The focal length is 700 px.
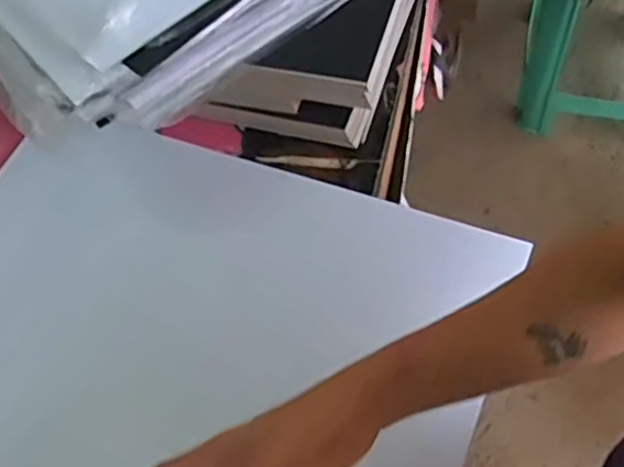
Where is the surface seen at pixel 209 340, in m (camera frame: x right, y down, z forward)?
(-0.082, 0.091, 0.668)

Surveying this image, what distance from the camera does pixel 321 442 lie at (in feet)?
1.367

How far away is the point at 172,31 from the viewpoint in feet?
1.936

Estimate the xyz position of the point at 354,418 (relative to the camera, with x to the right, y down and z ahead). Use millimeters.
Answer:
(28, 106, 423)

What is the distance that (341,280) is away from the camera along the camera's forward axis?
25.67 inches

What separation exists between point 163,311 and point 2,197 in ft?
0.521

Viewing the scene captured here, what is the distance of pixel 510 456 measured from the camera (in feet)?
4.567

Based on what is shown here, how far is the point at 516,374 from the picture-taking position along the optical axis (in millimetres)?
446

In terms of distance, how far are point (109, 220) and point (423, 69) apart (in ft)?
1.215

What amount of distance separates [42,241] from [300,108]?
242 mm

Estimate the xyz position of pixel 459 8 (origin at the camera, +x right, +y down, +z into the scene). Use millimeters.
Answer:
(356, -549, 1629)

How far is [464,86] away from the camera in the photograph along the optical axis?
172.5 cm

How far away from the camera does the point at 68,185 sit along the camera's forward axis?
0.660m

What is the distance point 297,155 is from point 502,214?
3.158ft

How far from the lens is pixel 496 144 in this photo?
1728mm

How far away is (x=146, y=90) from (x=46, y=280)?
186mm

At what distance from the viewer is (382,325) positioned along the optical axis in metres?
0.643

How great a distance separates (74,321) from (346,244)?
0.761 ft
